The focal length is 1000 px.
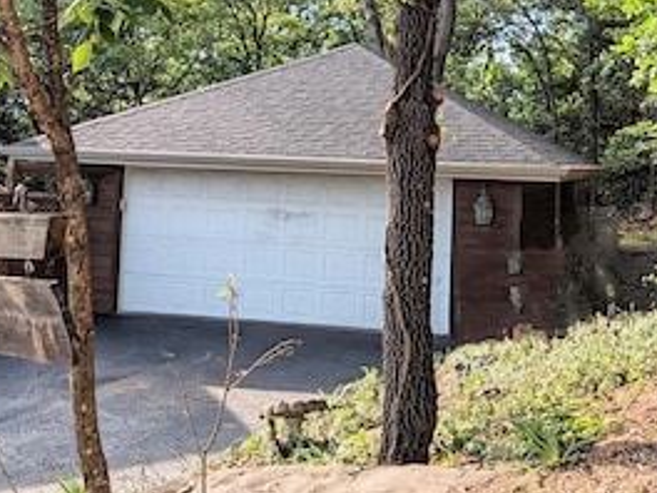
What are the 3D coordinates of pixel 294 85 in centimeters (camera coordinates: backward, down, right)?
(-1524, -248, -51)

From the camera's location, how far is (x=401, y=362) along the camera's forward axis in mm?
5494

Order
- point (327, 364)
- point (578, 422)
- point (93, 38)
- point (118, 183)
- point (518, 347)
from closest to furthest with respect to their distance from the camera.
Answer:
1. point (93, 38)
2. point (578, 422)
3. point (518, 347)
4. point (327, 364)
5. point (118, 183)

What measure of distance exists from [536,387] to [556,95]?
62.8 ft

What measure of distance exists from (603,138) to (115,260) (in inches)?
574

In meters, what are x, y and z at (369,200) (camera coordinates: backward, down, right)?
(-13.38, -0.63, 0.56)

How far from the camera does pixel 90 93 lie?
83.4 feet

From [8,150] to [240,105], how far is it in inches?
128

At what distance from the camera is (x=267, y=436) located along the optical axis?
713 centimetres

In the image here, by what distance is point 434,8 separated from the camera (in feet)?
17.9

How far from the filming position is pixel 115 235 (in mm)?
14362

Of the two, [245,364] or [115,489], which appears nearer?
[115,489]

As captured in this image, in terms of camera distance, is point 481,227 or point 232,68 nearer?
point 481,227

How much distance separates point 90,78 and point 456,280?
1450cm

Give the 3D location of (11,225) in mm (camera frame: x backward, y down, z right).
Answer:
(-2684, -63, -822)

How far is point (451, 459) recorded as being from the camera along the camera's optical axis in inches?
214

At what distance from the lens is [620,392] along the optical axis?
229 inches

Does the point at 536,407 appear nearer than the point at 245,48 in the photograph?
Yes

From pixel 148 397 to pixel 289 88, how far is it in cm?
634

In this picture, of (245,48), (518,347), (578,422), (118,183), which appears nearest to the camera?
(578,422)

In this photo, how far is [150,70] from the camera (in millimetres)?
25371

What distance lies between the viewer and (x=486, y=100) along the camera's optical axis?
26.0 metres

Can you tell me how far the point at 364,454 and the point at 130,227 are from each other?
355 inches
